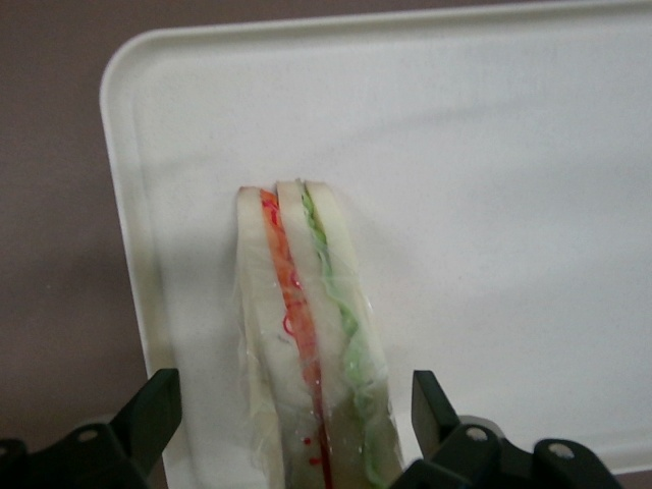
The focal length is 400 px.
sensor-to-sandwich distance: 15.2 cm
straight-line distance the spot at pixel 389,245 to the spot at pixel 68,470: 16.6 cm
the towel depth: not in view
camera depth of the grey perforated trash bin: not found
